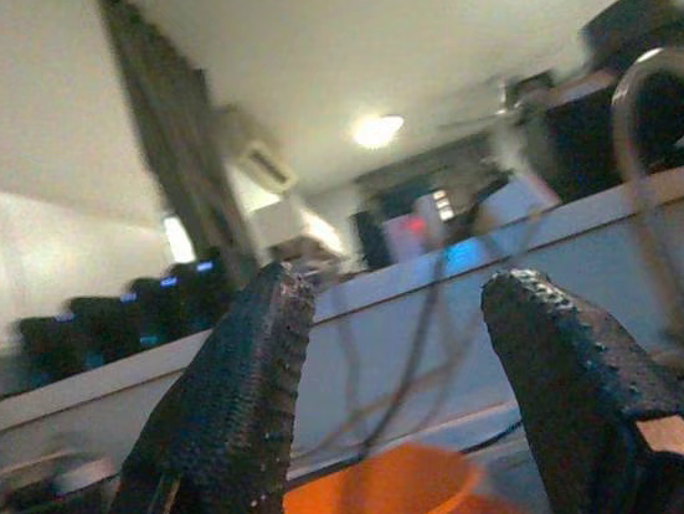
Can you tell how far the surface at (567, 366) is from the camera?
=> 2.8 inches.
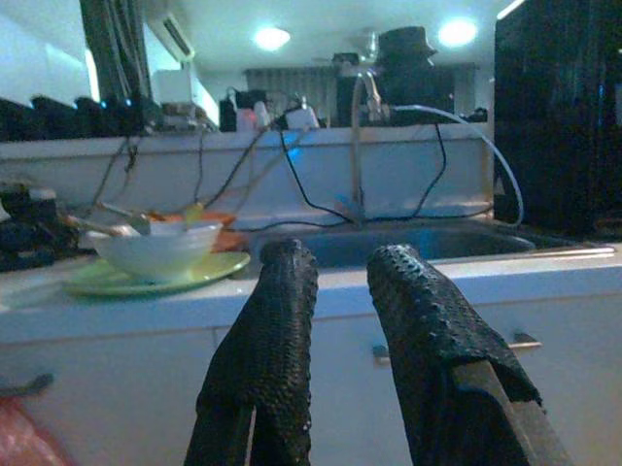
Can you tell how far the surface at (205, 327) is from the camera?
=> 15.9 inches.
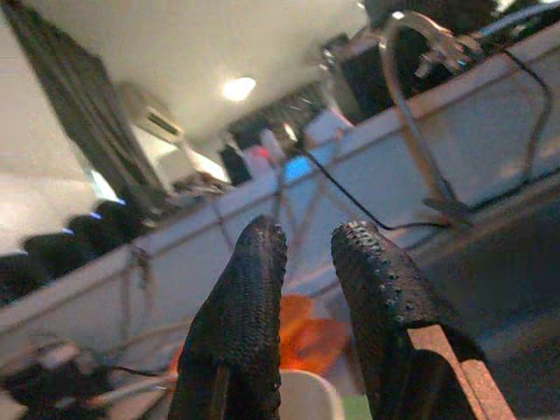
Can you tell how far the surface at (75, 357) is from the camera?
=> 22.7 inches.
